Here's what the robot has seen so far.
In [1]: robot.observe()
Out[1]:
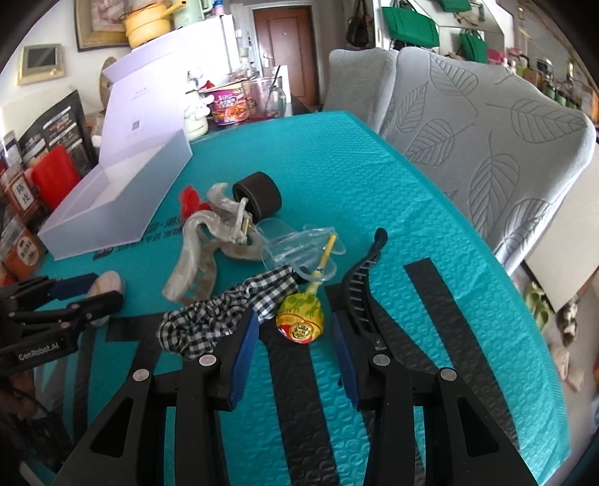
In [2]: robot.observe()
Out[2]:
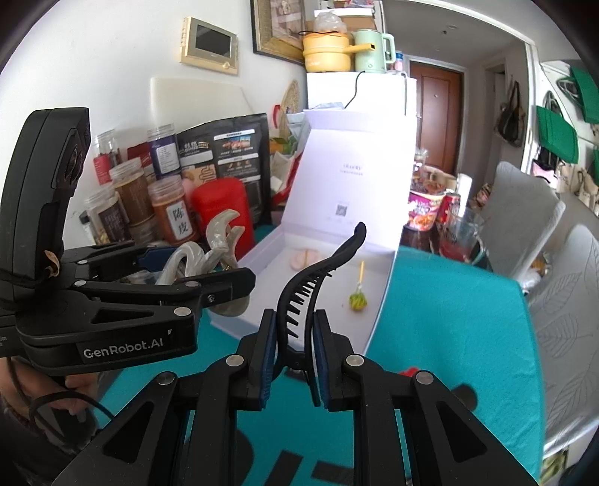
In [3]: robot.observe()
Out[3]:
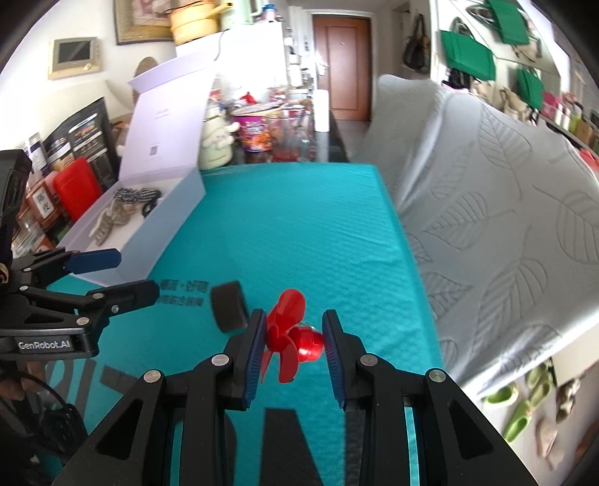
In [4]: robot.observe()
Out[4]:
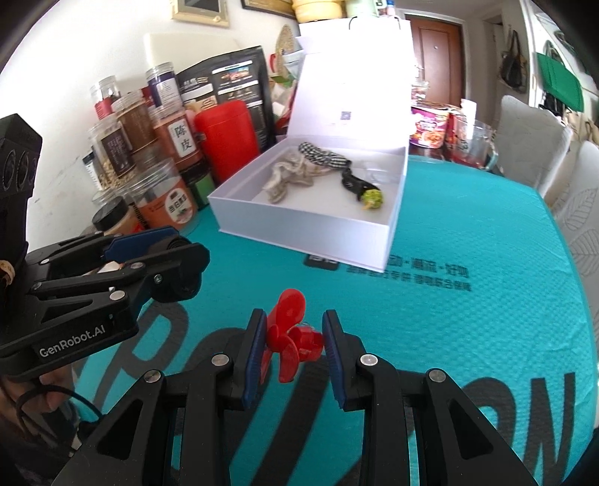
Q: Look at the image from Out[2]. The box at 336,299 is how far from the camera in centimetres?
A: About 35.0 centimeters.
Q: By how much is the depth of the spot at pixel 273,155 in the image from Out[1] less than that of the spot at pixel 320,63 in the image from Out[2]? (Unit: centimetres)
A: 46.4 centimeters.
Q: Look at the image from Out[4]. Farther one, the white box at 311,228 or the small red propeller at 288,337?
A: The white box.
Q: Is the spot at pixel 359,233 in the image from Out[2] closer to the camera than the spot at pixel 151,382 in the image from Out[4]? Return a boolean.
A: False
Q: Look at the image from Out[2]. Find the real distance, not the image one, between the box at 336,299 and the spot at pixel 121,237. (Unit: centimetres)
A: About 35.3 centimeters.
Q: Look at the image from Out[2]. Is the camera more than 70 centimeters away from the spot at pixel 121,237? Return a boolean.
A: False
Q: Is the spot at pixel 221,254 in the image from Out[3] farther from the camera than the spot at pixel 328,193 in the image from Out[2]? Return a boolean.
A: False
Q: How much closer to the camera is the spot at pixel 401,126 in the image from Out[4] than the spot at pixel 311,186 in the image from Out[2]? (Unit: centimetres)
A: 12.4 centimeters.
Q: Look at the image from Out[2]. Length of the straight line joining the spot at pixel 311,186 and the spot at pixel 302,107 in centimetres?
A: About 80.0 centimeters.
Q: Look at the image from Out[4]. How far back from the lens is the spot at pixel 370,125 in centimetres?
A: About 32.3 centimeters.
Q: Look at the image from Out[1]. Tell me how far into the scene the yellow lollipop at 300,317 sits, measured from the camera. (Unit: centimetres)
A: About 11.6 centimeters.
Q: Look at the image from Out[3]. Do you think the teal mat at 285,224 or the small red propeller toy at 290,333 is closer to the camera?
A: The small red propeller toy.
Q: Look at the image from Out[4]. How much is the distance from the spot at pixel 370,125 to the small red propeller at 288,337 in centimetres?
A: About 36.1 centimeters.
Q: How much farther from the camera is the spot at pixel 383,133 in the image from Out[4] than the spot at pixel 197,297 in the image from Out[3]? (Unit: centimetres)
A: 8.8 centimeters.
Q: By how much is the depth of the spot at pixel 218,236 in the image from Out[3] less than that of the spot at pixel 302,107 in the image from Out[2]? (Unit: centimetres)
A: 67.1 centimeters.
